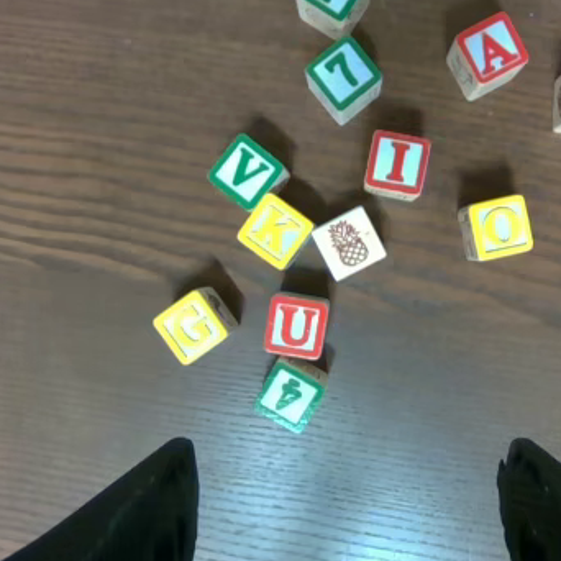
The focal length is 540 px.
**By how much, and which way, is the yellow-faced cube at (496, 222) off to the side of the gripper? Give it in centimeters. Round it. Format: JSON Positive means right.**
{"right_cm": 8}

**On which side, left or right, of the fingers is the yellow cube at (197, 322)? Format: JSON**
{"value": "left"}

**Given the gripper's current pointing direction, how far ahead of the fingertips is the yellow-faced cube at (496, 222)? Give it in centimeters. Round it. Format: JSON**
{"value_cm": 19}

